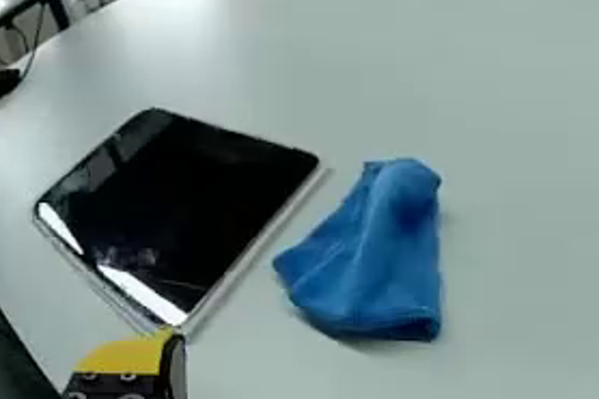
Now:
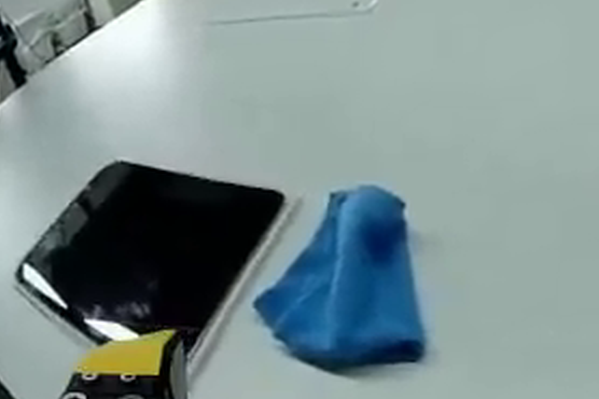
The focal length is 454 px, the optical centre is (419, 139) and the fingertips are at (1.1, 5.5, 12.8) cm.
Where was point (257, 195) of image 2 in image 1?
[292, 156]
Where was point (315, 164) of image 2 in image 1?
[353, 130]
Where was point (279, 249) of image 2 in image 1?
[304, 212]
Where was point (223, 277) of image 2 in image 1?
[243, 234]
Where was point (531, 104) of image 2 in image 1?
[575, 98]
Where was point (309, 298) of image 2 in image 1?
[329, 264]
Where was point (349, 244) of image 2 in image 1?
[378, 215]
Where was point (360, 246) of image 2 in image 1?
[389, 219]
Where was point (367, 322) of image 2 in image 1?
[386, 295]
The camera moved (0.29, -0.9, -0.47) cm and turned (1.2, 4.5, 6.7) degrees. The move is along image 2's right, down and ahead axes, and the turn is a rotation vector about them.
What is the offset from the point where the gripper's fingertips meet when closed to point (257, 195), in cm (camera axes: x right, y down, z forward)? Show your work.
Same point in image 1: (292, 156)
Lens distortion: too large to triangulate
Depth ~ 30.0 cm
Right of the camera ~ -11.3 cm
Down from the camera ~ 3.9 cm
From the fingertips = (right, down, depth) - fingertips = (-11.3, 3.9, 30.0) - (1.1, 5.5, 12.8) = (-12.4, -1.6, 17.2) cm
Would the fingertips close on that exact spot? no
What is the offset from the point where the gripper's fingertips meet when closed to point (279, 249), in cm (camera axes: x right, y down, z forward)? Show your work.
Same point in image 1: (304, 212)
Lens distortion: too large to triangulate
Depth ~ 26.3 cm
Right of the camera ~ -8.6 cm
Down from the camera ~ 6.7 cm
From the fingertips = (right, down, depth) - fingertips = (-8.6, 6.7, 26.3) - (1.1, 5.5, 12.8) = (-9.7, 1.2, 13.5) cm
Would the fingertips close on that exact spot? no
